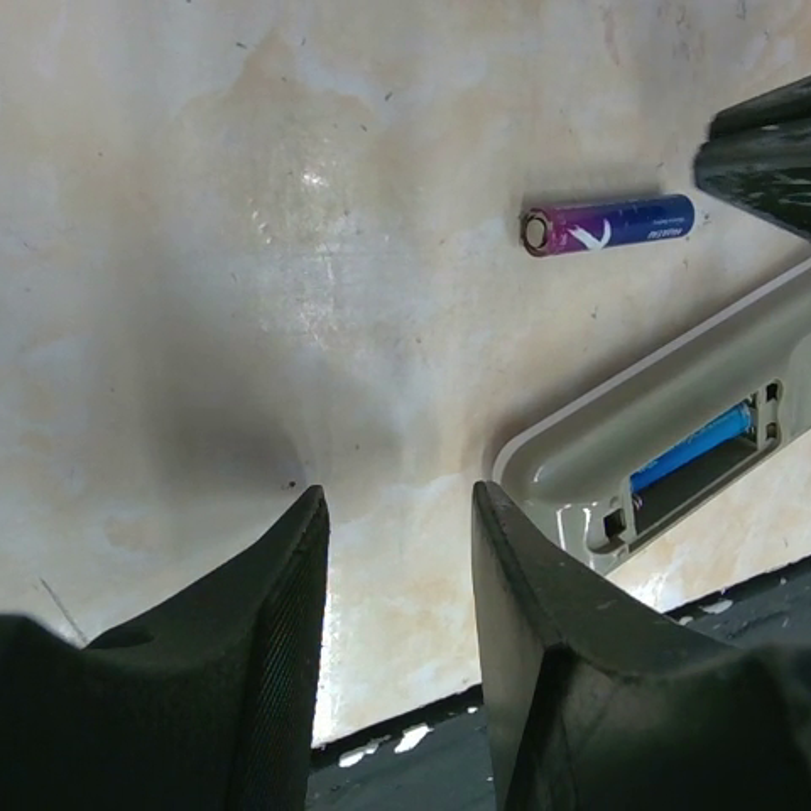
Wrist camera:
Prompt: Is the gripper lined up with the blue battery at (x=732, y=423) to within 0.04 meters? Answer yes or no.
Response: no

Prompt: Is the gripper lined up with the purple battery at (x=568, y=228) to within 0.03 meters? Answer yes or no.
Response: no

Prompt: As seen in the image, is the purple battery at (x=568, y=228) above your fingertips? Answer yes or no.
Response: yes

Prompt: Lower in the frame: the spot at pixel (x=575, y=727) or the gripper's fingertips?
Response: the spot at pixel (x=575, y=727)

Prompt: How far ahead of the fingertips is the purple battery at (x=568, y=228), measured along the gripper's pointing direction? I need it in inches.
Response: 1.7 inches

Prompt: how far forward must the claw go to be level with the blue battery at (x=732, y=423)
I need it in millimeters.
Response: 36 millimeters

